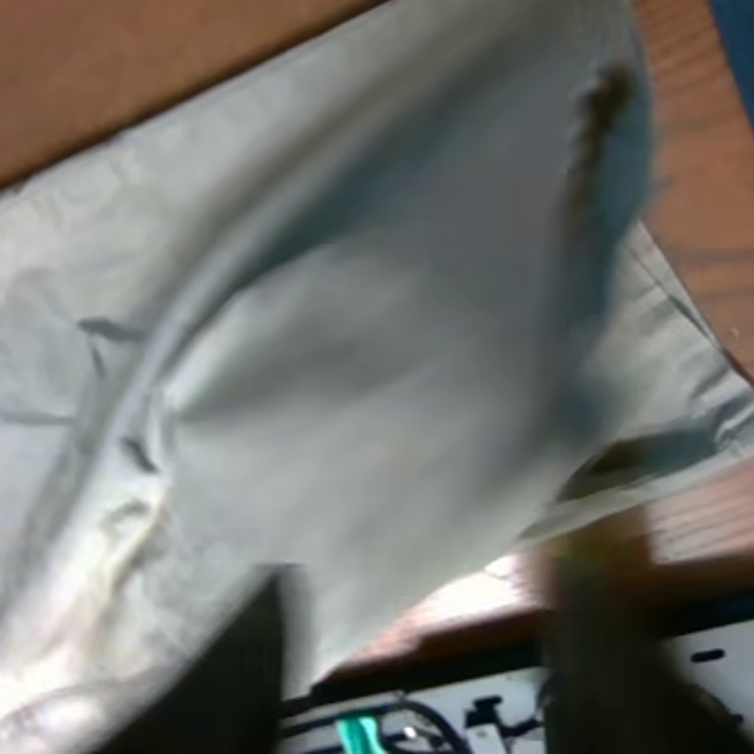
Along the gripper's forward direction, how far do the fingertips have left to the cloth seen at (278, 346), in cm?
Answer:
23.9 centimetres.
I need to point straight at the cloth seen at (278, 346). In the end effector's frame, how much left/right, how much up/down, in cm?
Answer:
Left: 6.9 centimetres and down: 6.6 centimetres.
